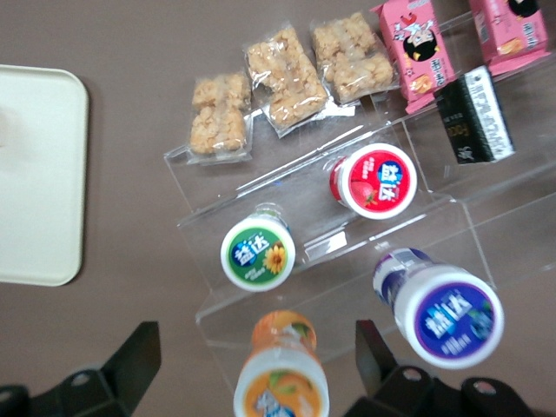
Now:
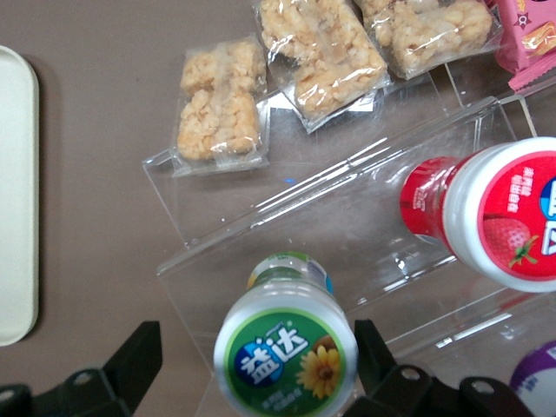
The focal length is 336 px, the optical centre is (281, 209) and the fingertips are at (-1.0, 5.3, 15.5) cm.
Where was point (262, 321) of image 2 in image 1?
[246, 232]
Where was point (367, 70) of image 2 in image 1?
[315, 98]
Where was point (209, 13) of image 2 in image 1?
[212, 52]
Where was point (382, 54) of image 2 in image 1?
[328, 86]
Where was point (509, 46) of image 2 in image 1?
[404, 86]
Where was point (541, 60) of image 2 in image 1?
[424, 96]
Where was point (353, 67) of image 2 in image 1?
[306, 95]
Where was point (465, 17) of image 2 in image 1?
[376, 68]
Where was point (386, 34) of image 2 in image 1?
[330, 74]
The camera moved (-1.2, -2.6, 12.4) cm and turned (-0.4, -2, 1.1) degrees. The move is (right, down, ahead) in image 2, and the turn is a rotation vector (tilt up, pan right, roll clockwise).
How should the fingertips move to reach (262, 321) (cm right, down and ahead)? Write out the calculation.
In image 1: (246, 232)
Lens distortion: small
With the camera's turn undone = (246, 232) rotated by (0.4, 2, -1.1) degrees = (258, 230)
Parallax in y = 230 - 321 = -91 px
Pixels from centre = 230 - 209 = 21 px
Depth = (focal length * move down - pixels from centre * move ahead) / parallax = (336 * (-2.6) - 21 * 12.4) / (-91) = (-873.6 - 260.4) / (-91) = -1134 / (-91) = 12.5 cm
Right of the camera = (x - centre x) * depth / focal length = (262 - 281) * 12.5 / 336 = -0.7 cm
Down from the camera = (y - centre y) * depth / focal length = (321 - 209) * 12.5 / 336 = 4.2 cm
Offset = (right, down, depth) - fingertips = (-0.7, 4.2, 12.5) - (-1.0, 5.3, 15.5) = (0.3, -1.1, -3.0) cm
Between the fingers? maybe
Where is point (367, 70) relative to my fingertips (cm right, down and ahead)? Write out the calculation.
In image 1: (315, 98)
Lens distortion: small
With the camera's turn undone = (315, 98) rotated by (0.4, 2, -1.1) degrees = (325, 94)
Parallax in x = 325 - 367 = -42 px
Pixels from centre = 325 - 281 = 44 px
Depth = (focal length * move right - pixels from centre * move ahead) / parallax = (336 * (-1.2) - 44 * 12.4) / (-42) = (-403.2 - 545.6) / (-42) = -948.8 / (-42) = 22.6 cm
Right of the camera = (x - centre x) * depth / focal length = (367 - 281) * 22.6 / 336 = 5.8 cm
Down from the camera = (y - centre y) * depth / focal length = (70 - 209) * 22.6 / 336 = -9.3 cm
Offset = (right, down, depth) - fingertips = (5.8, -9.3, 22.6) - (-1.0, 5.3, 15.5) = (6.8, -14.6, 7.1) cm
Between the fingers? no
